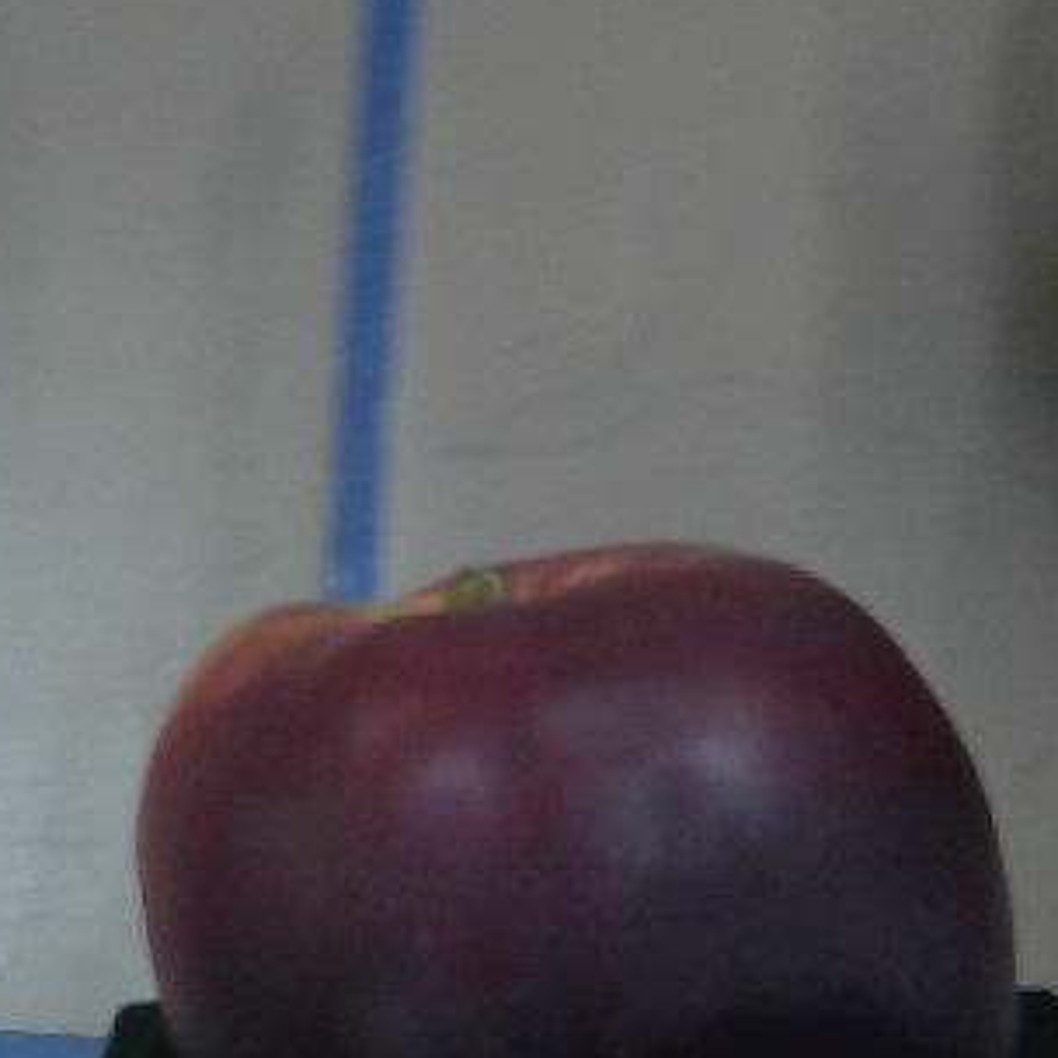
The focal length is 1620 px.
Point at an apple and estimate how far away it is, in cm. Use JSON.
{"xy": [575, 878], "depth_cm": 14.0}
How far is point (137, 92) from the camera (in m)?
0.279
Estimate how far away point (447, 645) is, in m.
0.152
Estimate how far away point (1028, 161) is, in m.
0.275
